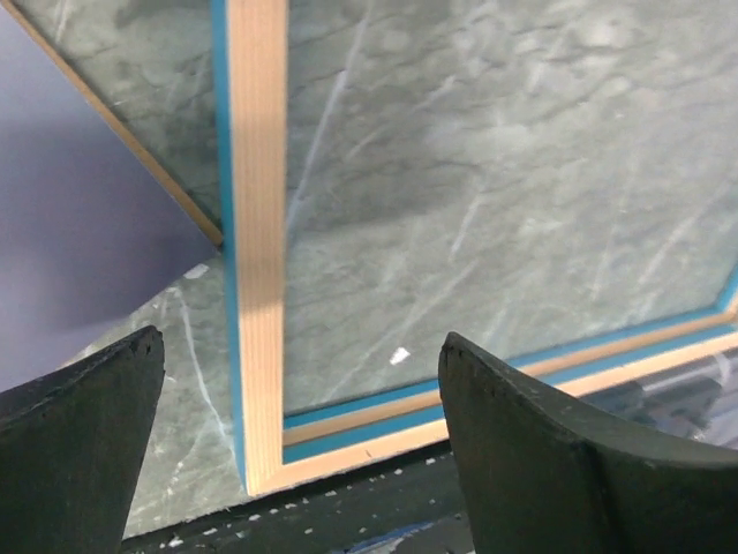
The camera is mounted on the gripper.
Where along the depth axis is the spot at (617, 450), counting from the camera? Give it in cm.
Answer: 6.6 centimeters
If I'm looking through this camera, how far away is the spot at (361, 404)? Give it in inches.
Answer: 9.2 inches
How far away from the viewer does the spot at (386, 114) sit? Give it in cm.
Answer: 16.8 centimeters
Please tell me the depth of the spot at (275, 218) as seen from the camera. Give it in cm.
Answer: 15.1 centimeters
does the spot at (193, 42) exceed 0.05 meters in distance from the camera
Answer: yes
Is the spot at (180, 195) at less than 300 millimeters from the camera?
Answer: yes
